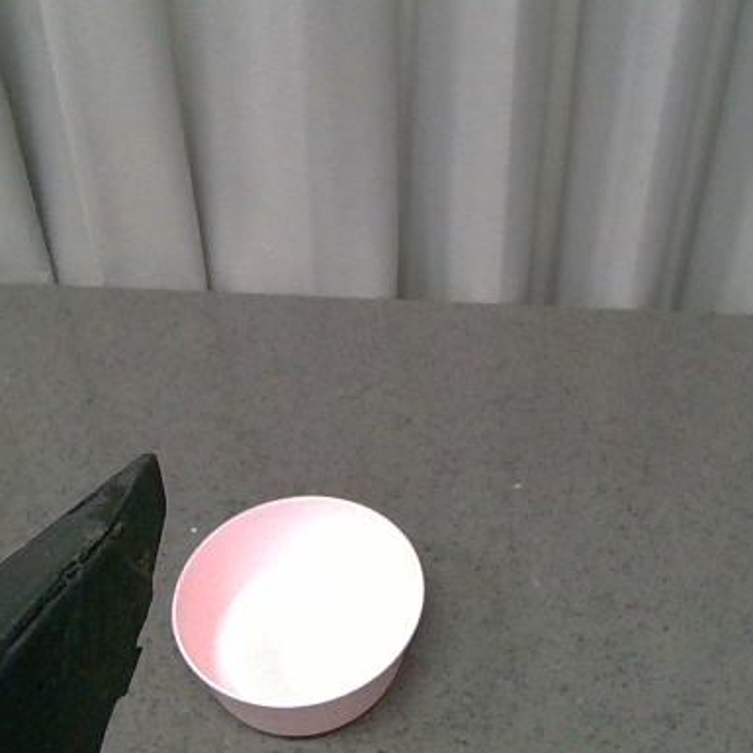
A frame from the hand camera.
Specify the displacement of the fingertips to the bowl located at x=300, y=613, resolved along the gripper's left-right, up-down and forward-back axes. No need to be exact. Reply in plain English.
Answer: The end effector reaches the bowl with its fingertips after moving 0.07 meters to the left, 0.29 meters down and 0.21 meters forward.
